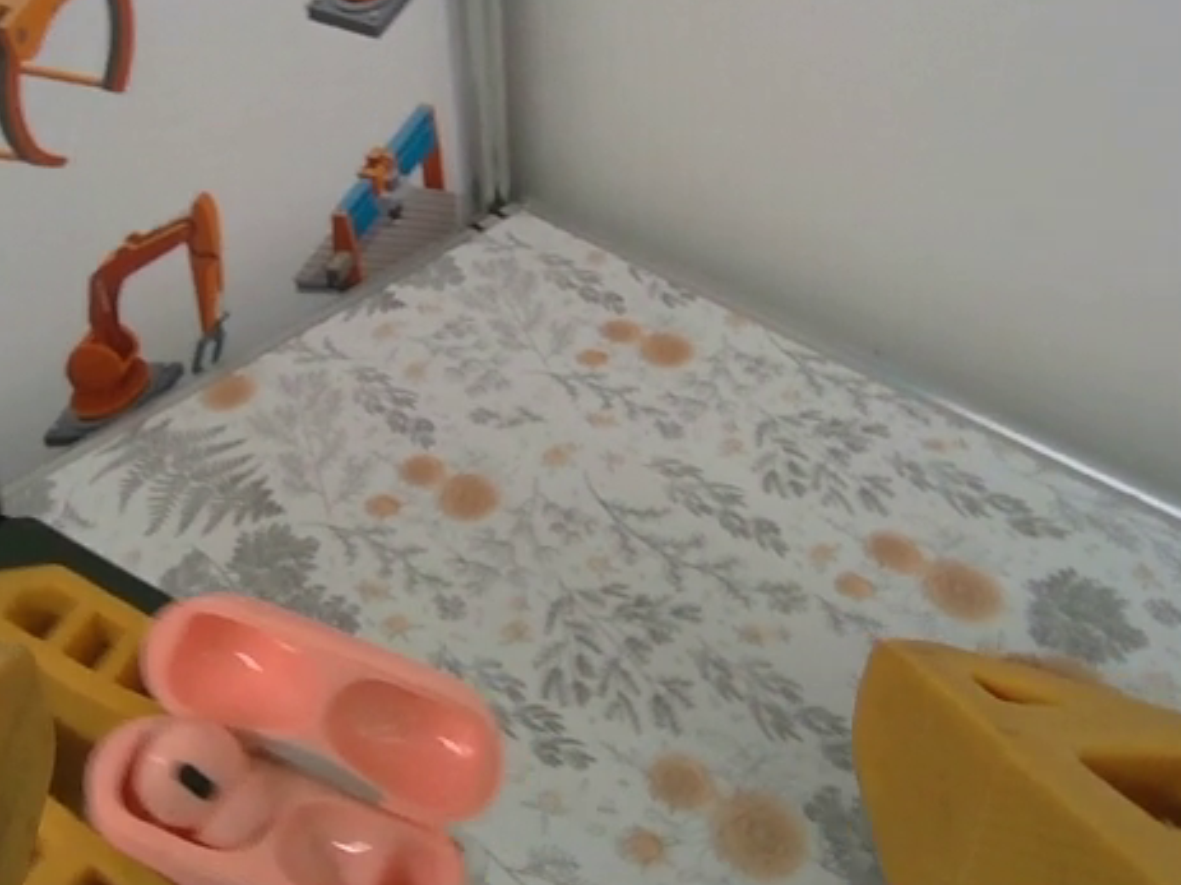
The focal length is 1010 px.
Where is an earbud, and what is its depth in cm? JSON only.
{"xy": [197, 779], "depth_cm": 15.0}
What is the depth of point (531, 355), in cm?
76.8
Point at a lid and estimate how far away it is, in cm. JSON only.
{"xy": [317, 694], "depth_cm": 15.7}
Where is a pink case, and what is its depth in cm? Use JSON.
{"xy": [355, 860], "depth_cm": 15.3}
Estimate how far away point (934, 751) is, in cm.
8.1
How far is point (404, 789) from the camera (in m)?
0.15
